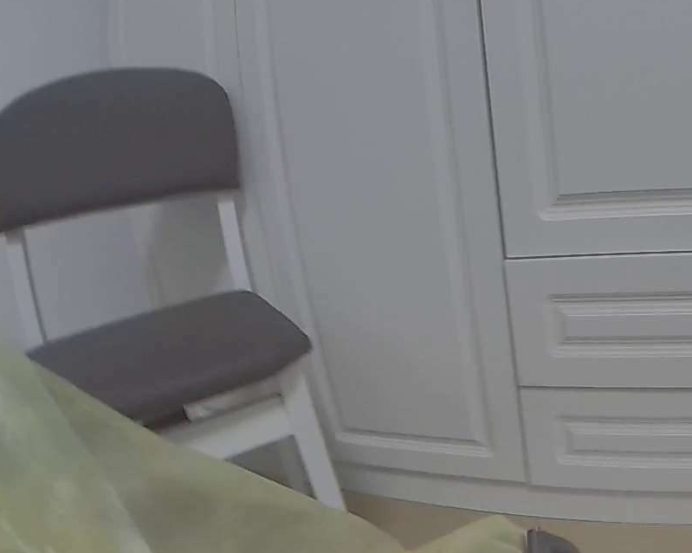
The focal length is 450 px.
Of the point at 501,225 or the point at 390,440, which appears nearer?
the point at 501,225

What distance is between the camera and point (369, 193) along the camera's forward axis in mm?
640

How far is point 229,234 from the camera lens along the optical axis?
2.462 ft

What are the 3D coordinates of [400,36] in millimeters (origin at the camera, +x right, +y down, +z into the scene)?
(54, -313, 558)

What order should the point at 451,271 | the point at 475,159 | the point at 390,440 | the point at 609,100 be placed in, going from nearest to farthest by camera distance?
the point at 609,100, the point at 475,159, the point at 451,271, the point at 390,440

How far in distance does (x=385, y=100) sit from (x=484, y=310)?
1.022 ft

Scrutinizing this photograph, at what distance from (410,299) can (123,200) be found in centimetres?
45.6

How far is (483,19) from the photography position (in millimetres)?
493

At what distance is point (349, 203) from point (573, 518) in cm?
60.7

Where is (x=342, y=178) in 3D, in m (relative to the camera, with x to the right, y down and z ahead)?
(-0.008, -0.139, 0.660)

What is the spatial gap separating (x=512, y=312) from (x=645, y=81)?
13.10 inches

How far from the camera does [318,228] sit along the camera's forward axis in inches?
27.82

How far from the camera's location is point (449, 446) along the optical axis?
0.681 metres

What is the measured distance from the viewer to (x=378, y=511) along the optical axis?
77.5cm

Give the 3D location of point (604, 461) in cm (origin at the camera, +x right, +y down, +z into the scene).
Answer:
(35.6, 27.0, 53.5)

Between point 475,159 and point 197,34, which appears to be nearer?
point 475,159

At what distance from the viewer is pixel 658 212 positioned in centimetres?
42.6

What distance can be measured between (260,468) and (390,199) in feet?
2.223

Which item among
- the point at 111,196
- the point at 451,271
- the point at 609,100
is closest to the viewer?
the point at 609,100

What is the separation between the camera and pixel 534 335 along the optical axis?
0.548 meters

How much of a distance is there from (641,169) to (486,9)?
27.2cm

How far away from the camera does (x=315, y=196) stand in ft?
2.277

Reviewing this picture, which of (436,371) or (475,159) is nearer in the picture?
(475,159)
